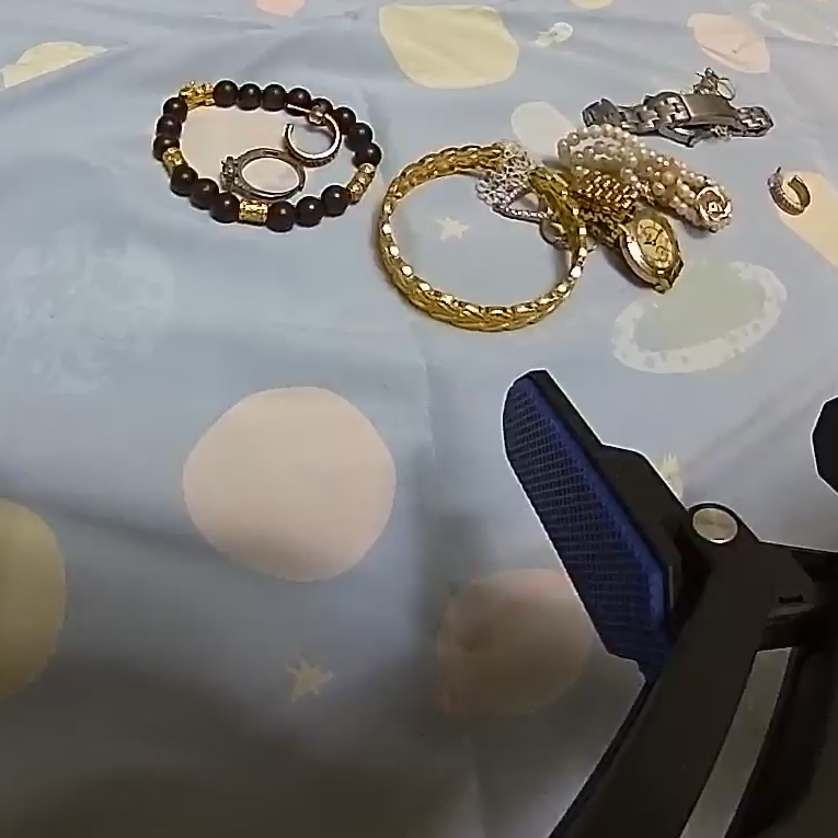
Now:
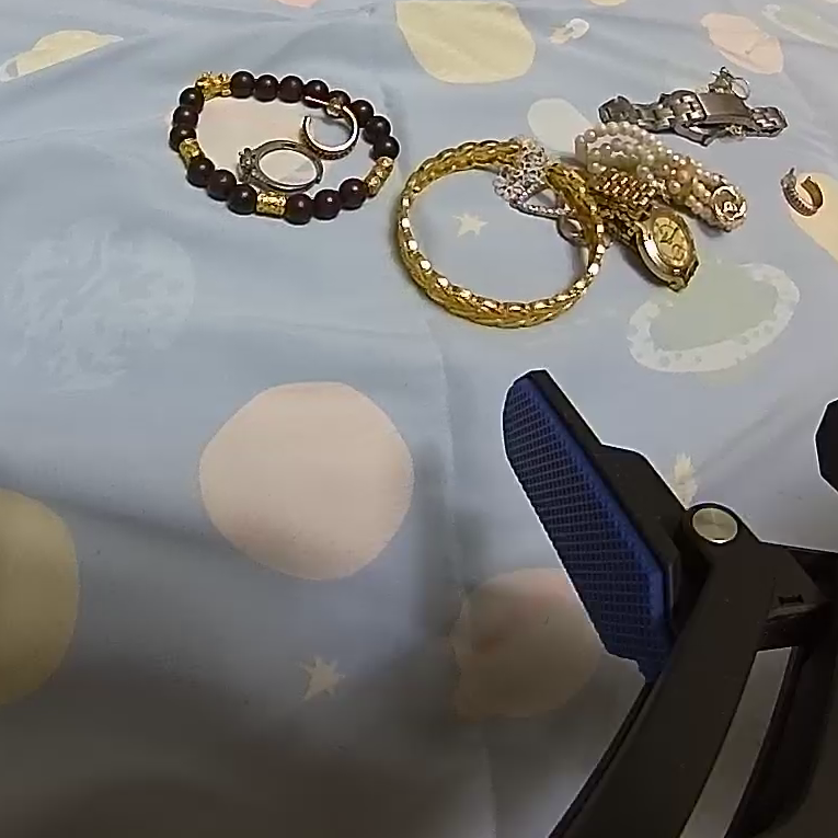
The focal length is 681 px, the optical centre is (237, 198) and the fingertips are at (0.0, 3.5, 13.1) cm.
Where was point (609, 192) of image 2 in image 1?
[592, 195]
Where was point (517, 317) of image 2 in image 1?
[500, 320]
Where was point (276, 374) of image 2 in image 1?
[259, 378]
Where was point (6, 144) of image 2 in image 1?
out of view
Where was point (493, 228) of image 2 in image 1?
[475, 232]
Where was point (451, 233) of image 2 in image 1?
[433, 237]
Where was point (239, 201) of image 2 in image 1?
[222, 209]
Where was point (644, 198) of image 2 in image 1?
[627, 200]
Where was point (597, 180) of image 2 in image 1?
[580, 183]
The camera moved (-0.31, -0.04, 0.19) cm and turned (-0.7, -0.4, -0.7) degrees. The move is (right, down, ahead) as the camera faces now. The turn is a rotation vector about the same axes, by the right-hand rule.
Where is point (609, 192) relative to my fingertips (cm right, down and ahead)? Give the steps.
Same point in image 1: (592, 195)
Lens distortion: too large to triangulate
Estimated depth ≈ 17.5 cm
Right of the camera ≈ 10.7 cm
Down from the camera ≈ -0.2 cm
From the fingertips = (right, down, depth) − fingertips = (10.7, -0.2, 17.5) − (0.0, 3.5, 13.1) = (10.7, -3.7, 4.4) cm
If I closed now, would that point be between the fingertips? no
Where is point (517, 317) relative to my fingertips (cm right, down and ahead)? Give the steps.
Same point in image 1: (500, 320)
Lens distortion: too large to triangulate
Estimated depth ≈ 15.7 cm
Right of the camera ≈ 6.9 cm
Down from the camera ≈ 2.9 cm
From the fingertips = (right, down, depth) − fingertips = (6.9, 2.9, 15.7) − (0.0, 3.5, 13.1) = (6.9, -0.6, 2.6) cm
If I closed now, would that point be between the fingertips? no
